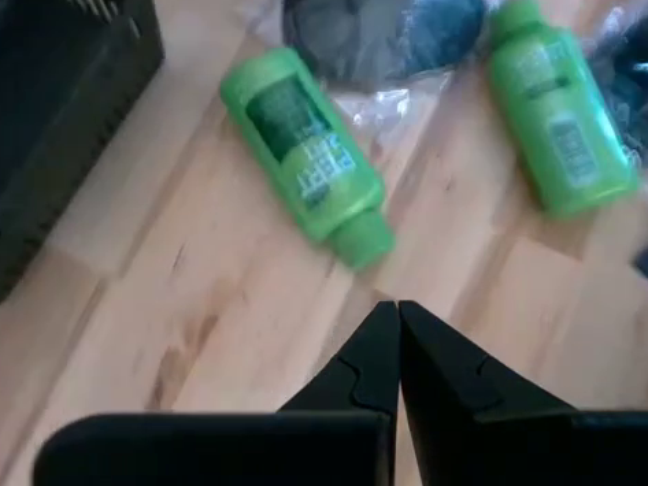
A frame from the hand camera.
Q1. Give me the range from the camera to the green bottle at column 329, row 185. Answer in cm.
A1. 17.4 cm

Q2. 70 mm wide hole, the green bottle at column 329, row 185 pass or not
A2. Yes

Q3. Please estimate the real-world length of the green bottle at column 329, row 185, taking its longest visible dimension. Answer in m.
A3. 0.098 m

